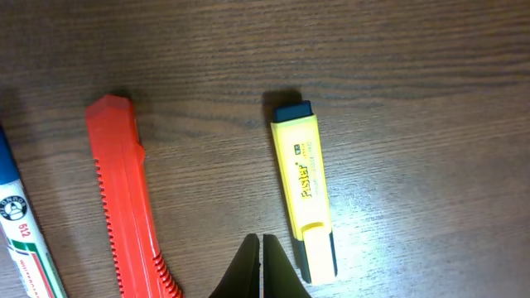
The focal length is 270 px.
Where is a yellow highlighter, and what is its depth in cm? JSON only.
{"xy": [295, 125], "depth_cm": 14.7}
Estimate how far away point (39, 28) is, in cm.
13.4
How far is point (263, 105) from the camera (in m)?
0.157
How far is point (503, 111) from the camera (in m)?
0.176
